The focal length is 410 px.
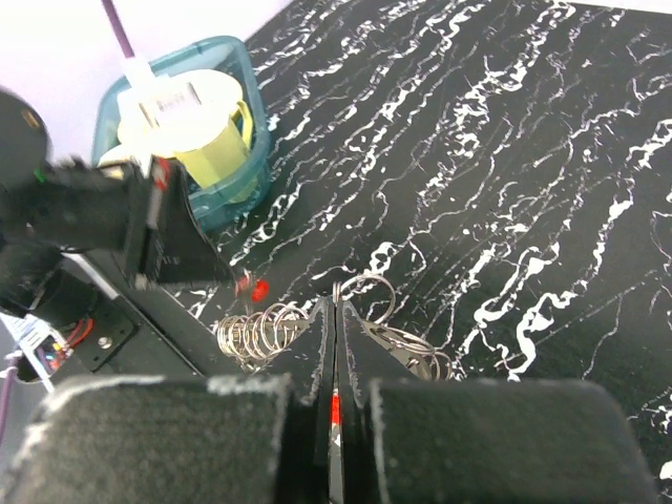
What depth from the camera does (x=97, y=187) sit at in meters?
0.27

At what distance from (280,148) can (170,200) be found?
0.33 m

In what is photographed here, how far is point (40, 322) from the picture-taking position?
54.4 centimetres

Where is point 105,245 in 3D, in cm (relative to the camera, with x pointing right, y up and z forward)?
(-16.7, 0.8, 29.1)

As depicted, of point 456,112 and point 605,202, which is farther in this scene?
point 456,112

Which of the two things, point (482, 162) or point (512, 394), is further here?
point (482, 162)

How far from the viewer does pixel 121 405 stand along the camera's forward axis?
0.03m

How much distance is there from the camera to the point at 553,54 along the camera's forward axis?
57.0 centimetres

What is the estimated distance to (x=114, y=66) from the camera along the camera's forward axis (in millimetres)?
711

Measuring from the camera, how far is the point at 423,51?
64.6cm

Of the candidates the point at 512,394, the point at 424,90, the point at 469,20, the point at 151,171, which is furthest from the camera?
the point at 469,20

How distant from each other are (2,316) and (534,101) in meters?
0.78

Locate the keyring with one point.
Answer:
(257,331)

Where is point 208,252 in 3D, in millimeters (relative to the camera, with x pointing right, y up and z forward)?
(-104, 3, 324)

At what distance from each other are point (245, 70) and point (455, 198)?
13.99 inches

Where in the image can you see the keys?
(419, 355)

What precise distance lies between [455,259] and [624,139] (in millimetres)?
247

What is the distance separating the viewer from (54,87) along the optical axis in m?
0.66

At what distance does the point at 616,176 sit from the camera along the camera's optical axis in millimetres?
444
